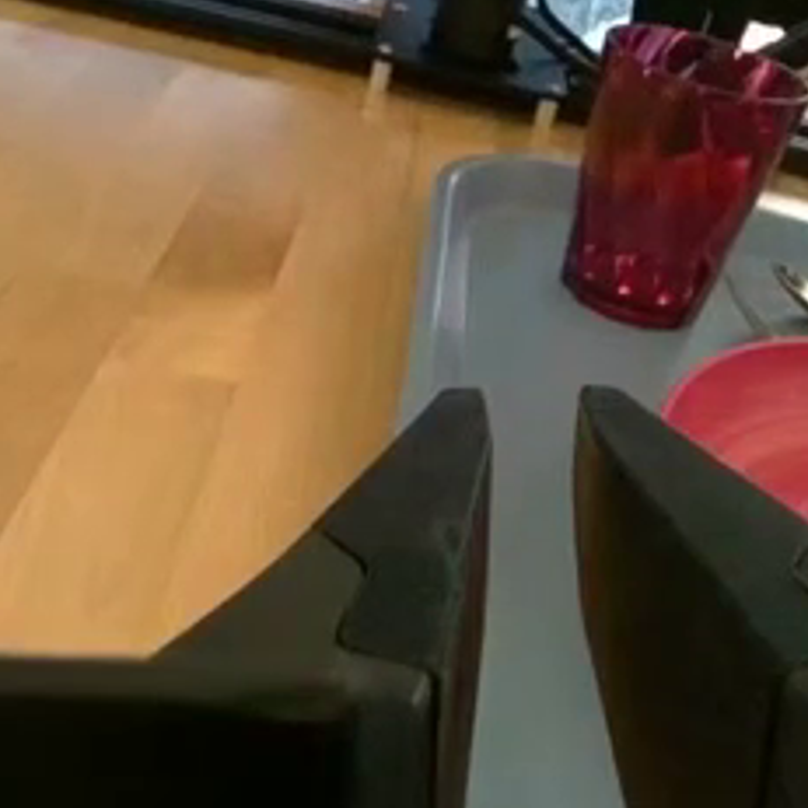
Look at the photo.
Operator: Does the left half of the photo contain less or more of the cup than the right half?
Robot: less
Operator: Suppose the cup gets flicked horizontally so it crosses the whole picture before leaving. Does it go right or left?
Robot: left
